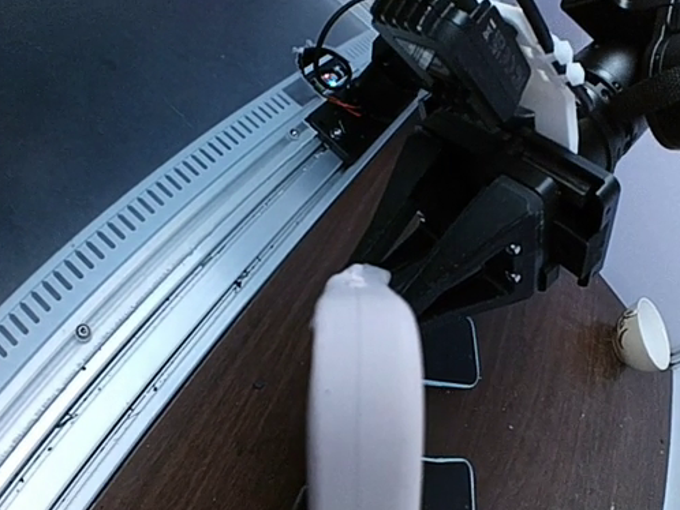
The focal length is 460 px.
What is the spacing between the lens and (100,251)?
305 millimetres

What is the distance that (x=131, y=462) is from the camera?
258 millimetres

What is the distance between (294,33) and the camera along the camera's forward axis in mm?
524

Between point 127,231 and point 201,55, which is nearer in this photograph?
point 127,231

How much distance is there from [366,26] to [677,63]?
548 mm

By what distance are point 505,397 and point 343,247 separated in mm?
235

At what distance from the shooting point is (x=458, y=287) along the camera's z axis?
18.9 centimetres

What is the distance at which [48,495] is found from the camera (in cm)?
22.0

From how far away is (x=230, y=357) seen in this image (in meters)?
0.326

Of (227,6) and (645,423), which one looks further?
(645,423)

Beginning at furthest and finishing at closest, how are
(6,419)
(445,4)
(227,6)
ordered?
(227,6) > (6,419) > (445,4)

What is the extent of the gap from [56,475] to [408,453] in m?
0.280

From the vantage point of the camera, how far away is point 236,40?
467 mm

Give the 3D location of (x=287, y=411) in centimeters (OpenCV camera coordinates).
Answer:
(-4.0, 11.6, 33.1)

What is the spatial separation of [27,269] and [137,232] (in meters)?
0.088

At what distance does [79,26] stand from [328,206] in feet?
1.014

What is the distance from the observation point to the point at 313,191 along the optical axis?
17.06 inches

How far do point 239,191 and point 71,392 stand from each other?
21.4 cm

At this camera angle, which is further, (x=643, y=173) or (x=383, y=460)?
(x=643, y=173)

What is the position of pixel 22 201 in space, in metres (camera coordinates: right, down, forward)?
(-0.233, -0.040, 0.284)

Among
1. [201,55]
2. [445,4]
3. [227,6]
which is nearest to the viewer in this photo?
[445,4]

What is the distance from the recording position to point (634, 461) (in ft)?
1.769

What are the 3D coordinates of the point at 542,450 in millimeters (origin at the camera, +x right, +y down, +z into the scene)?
(224, 218, 449)
